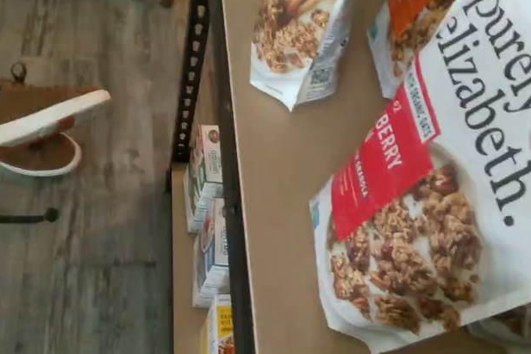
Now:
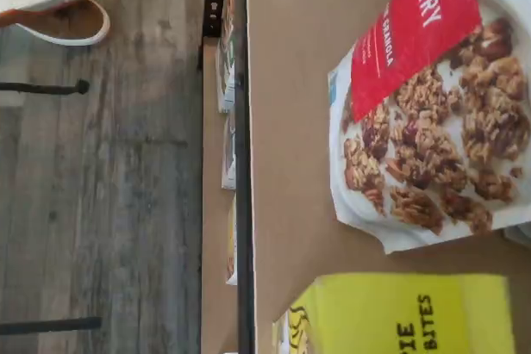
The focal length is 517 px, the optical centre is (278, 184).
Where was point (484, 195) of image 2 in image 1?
[451, 298]
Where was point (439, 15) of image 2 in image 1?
[400, 161]
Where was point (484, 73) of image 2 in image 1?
[440, 204]
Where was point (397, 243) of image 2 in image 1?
[382, 345]
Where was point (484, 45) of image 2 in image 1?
[437, 183]
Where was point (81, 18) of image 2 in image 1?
[53, 151]
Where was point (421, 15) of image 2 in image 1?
[385, 160]
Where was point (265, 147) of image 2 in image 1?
[262, 266]
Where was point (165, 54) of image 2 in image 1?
[134, 180]
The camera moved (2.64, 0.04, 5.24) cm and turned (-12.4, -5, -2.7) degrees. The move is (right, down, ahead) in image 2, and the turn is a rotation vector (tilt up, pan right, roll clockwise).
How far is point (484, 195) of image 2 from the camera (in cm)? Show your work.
Match in image 1: (451, 298)
Lens distortion: small
Without the rotation = (451, 298) rotated by (12.4, 5, 2.7) degrees = (495, 195)
Disparity in x = 495 - 484 = 11 px
Pixels from centre = 495 - 278 = 217 px
Depth = (focal length * move right - pixels from centre * move ahead) / disparity = (517 * 2.64 - 217 * 5.24) / 11 = (1364.88 - 1137.08) / 11 = 227.8 / 11 = 20.7 cm
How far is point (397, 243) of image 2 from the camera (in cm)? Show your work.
Match in image 1: (382, 345)
Lens distortion: small
Without the rotation = (382, 345) rotated by (12.4, 5, 2.7) degrees = (419, 236)
Disparity in x = 419 - 397 = 22 px
Pixels from centre = 419 - 278 = 141 px
Depth = (focal length * move right - pixels from centre * move ahead) / disparity = (517 * 2.64 - 141 * 5.24) / 22 = (1364.88 - 738.84) / 22 = 626.04 / 22 = 28.5 cm
